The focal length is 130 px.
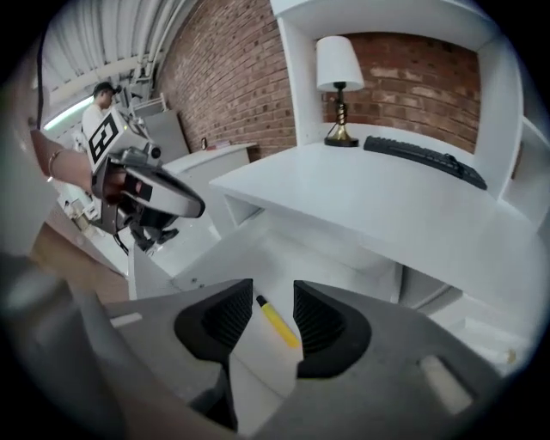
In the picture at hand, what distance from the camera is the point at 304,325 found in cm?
8.3

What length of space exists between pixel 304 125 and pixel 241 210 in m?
0.40

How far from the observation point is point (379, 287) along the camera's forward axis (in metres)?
0.21

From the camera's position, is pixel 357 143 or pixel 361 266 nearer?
pixel 361 266

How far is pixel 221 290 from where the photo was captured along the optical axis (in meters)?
0.07

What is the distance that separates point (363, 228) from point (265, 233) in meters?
0.30

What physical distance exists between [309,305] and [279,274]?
21.8 cm

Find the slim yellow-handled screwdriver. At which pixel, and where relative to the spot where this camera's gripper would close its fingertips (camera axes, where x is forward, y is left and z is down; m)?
[277,324], offset (0.095, -0.016, 0.142)

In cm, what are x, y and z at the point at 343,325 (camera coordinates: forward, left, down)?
(4.9, -3.5, 5.2)

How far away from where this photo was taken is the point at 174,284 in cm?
21.3

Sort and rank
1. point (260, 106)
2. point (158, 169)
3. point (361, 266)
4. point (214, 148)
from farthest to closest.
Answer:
point (214, 148) → point (260, 106) → point (361, 266) → point (158, 169)

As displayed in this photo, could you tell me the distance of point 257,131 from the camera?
85.9 cm

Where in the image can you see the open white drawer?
(301, 250)

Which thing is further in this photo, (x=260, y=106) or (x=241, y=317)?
(x=260, y=106)

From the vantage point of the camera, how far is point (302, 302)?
9.1 centimetres

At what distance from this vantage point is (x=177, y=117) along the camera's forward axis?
1579 millimetres

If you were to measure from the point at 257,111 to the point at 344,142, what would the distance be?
72.1cm

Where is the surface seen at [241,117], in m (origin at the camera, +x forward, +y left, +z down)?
(0.861, 0.241, -0.811)

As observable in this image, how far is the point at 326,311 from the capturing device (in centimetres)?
6.4
